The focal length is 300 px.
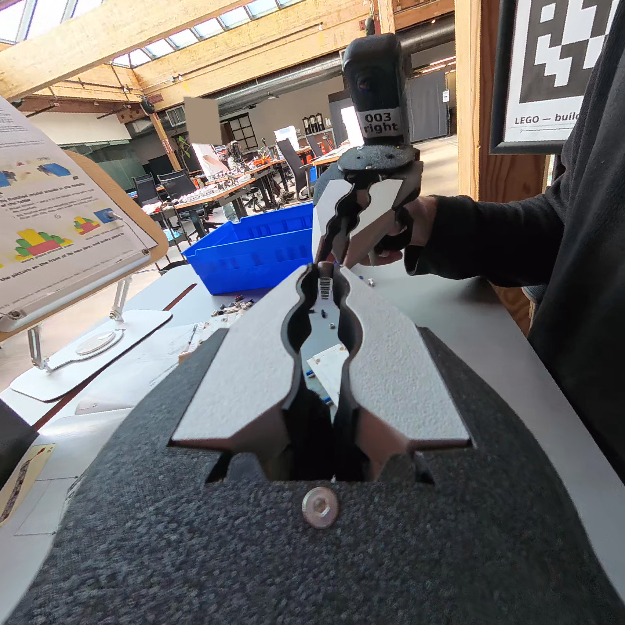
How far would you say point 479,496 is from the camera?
54 mm

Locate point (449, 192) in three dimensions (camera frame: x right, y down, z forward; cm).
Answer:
(169.4, -148.6, 351.0)

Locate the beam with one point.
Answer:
(324, 287)

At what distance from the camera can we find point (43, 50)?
4.596 m

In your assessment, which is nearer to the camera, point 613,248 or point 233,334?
point 233,334

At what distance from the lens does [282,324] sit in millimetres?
98

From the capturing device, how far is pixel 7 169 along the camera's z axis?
45.0 cm

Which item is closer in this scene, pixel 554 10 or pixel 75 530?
pixel 75 530

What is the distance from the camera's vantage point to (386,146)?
0.274 m

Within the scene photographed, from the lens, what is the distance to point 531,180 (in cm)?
70.6

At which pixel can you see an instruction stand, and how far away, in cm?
[50,197], 46.6 cm

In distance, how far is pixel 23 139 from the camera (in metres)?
0.484

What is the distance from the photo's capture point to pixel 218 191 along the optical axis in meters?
3.378

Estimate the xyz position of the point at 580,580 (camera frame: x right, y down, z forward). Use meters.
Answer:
(0.041, 0.041, 0.045)

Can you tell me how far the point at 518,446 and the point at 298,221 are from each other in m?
0.685

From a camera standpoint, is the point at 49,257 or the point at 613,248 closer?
the point at 613,248

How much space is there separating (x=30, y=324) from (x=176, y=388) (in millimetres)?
446

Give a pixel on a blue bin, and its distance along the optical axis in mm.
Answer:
(255, 251), 534 mm

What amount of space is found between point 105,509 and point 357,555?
0.045 m

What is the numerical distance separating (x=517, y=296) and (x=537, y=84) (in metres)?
0.566
